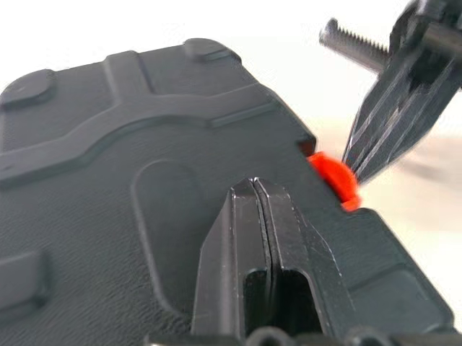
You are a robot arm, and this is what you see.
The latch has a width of 0.4 in.
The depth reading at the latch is 4.6 in.
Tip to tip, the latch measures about 1.1 in.
